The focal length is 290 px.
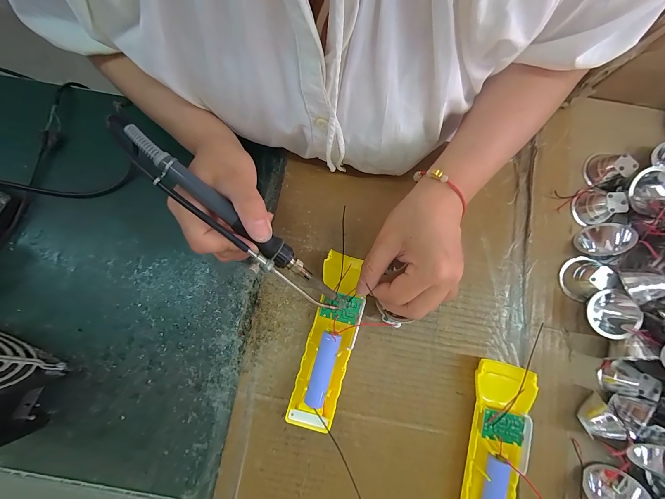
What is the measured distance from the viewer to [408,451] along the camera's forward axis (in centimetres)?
26.7

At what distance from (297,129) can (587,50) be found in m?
0.22

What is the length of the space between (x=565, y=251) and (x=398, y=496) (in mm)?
284

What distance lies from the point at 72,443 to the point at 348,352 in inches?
10.16

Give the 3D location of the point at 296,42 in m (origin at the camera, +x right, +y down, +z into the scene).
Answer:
(-0.024, -0.137, 0.189)

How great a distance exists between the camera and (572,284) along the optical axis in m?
0.28

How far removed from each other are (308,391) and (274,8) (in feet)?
0.93

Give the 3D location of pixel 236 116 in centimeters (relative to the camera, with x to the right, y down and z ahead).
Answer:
(-8.2, -11.4, 24.6)

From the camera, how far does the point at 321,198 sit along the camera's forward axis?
0.31 m

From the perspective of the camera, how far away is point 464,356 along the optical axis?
0.28m

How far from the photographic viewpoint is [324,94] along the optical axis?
20.3 centimetres

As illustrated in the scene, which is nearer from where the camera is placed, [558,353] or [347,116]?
[347,116]

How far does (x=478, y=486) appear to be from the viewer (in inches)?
9.69

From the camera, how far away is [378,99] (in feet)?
0.69

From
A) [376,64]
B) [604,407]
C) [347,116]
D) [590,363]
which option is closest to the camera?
[376,64]

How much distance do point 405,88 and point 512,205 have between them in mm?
183

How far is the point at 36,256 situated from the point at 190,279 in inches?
5.85

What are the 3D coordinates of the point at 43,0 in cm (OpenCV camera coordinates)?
(-21.7, -18.7, 21.5)

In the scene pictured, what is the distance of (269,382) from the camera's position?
274mm

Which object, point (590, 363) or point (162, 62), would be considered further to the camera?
point (590, 363)

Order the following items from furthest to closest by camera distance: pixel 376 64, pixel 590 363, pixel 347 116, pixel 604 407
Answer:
pixel 590 363, pixel 604 407, pixel 347 116, pixel 376 64

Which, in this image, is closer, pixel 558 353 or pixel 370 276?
pixel 370 276

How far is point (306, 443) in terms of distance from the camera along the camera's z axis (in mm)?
264
